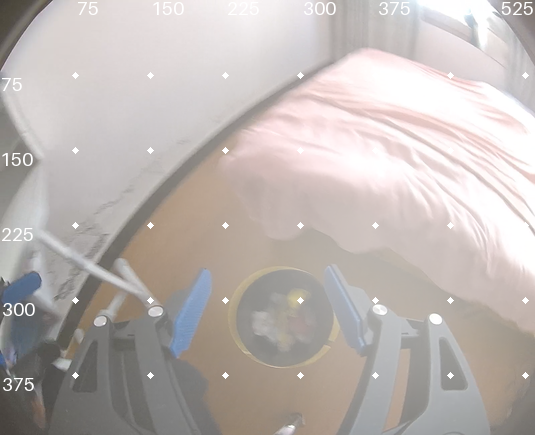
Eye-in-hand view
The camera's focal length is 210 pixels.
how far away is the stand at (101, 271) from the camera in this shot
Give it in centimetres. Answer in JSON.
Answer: {"result_cm": 48.9}
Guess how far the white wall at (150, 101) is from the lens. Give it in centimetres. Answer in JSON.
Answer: {"result_cm": 69.7}
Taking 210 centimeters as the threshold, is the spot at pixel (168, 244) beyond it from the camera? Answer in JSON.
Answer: {"result": false}
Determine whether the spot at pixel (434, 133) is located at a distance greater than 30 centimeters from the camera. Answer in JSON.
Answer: {"result": true}
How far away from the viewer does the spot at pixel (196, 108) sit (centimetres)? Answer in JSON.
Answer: {"result_cm": 94.2}
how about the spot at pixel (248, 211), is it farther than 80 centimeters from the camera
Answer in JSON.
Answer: {"result": false}
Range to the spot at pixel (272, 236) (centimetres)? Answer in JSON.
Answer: {"result_cm": 55.4}
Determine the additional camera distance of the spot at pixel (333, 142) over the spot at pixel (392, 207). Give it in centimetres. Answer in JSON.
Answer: {"result_cm": 12.9}
